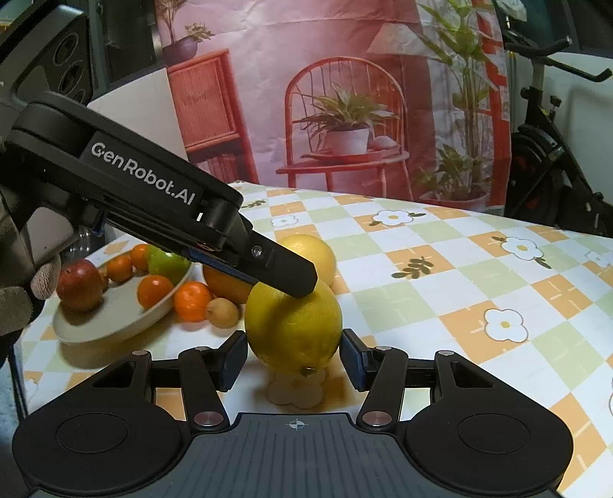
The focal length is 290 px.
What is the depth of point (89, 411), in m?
0.047
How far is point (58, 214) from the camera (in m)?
0.086
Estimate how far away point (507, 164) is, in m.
0.882
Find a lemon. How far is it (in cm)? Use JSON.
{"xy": [294, 336], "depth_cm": 12.6}
